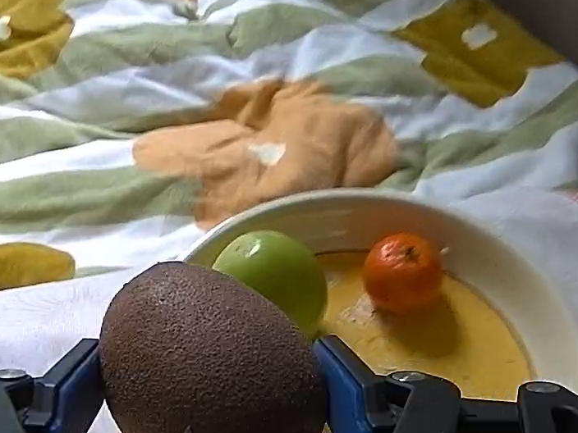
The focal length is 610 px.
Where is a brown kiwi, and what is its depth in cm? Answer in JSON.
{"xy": [213, 382], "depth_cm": 12.1}
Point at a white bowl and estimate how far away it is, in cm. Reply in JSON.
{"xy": [541, 300], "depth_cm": 25.3}
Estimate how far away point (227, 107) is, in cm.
73.1
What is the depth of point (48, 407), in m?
0.11
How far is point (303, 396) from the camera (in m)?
0.12
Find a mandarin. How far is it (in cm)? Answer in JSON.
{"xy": [405, 271], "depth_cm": 26.8}
